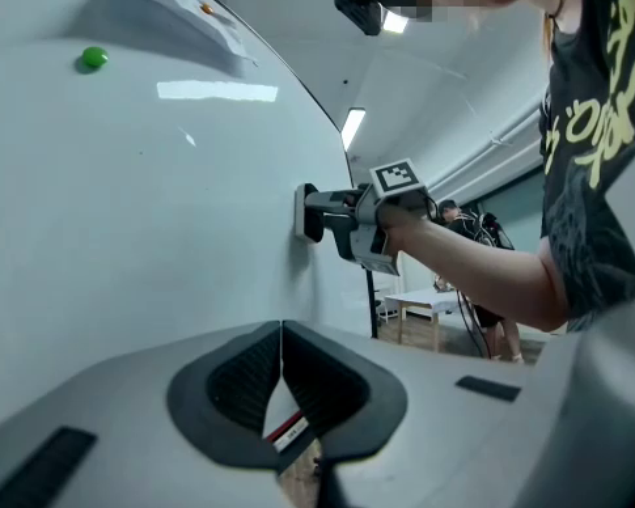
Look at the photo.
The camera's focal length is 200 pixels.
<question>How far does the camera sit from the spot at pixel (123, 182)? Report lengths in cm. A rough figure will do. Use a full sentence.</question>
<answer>The z-distance from the camera to the spot at pixel (123, 182) is 12 centimetres.</answer>
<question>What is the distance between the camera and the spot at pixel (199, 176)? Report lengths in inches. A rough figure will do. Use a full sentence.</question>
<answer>Along the camera's viewing axis, the spot at pixel (199, 176) is 8 inches out.</answer>
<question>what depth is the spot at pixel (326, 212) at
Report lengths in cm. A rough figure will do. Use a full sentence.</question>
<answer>The spot at pixel (326, 212) has a depth from the camera of 35 centimetres.</answer>
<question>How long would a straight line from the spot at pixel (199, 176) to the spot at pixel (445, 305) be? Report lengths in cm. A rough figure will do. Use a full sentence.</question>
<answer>In the real scene, the spot at pixel (199, 176) and the spot at pixel (445, 305) are separated by 189 centimetres, point to point.</answer>
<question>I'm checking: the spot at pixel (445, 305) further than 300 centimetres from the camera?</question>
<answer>no</answer>
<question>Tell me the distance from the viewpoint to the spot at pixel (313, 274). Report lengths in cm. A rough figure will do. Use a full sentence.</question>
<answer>The z-distance from the camera to the spot at pixel (313, 274) is 41 centimetres.</answer>
